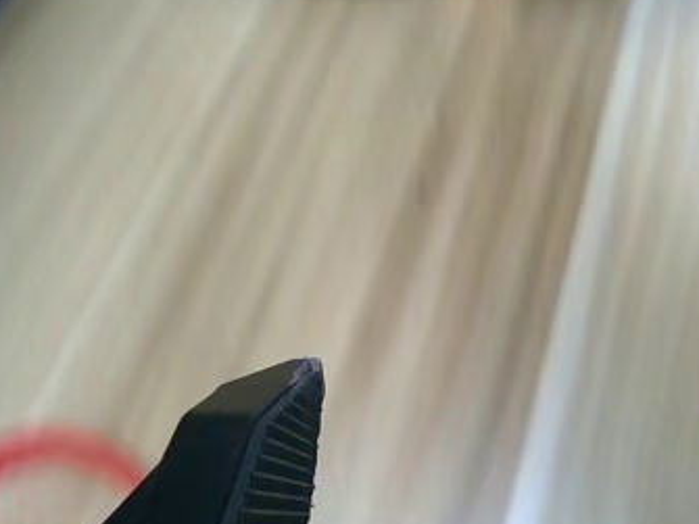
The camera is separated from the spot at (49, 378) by 25.1 centimeters.
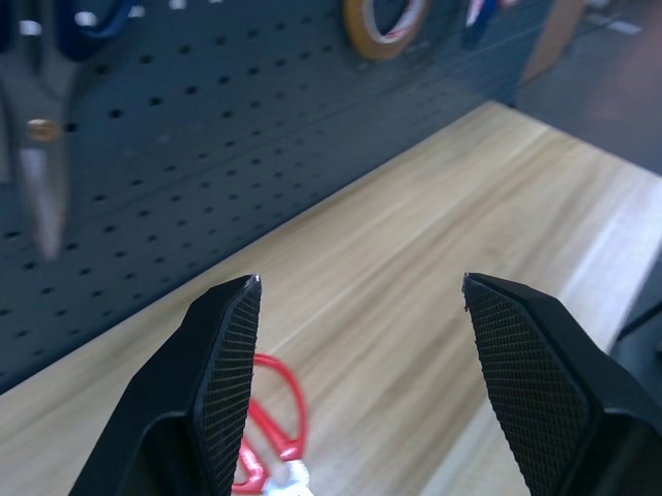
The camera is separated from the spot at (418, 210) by 42.8 centimeters.
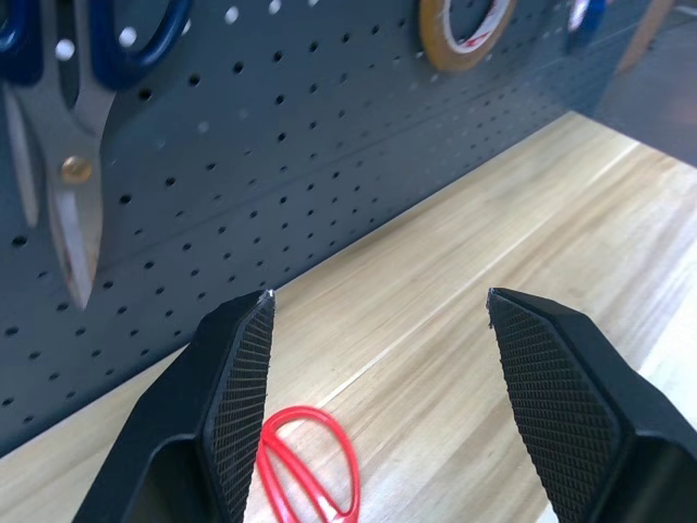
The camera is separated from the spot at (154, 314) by 26.7 centimeters.
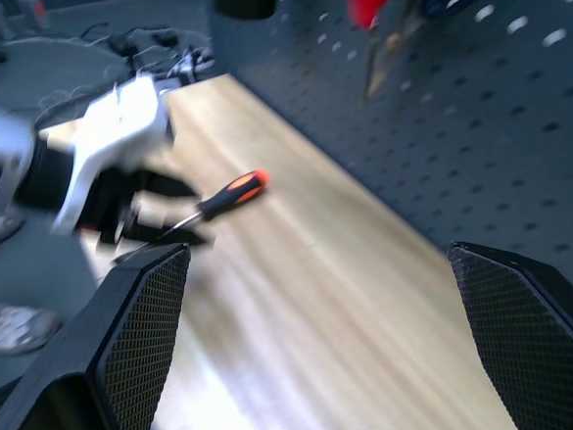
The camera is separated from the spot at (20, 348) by 95.6 centimeters.
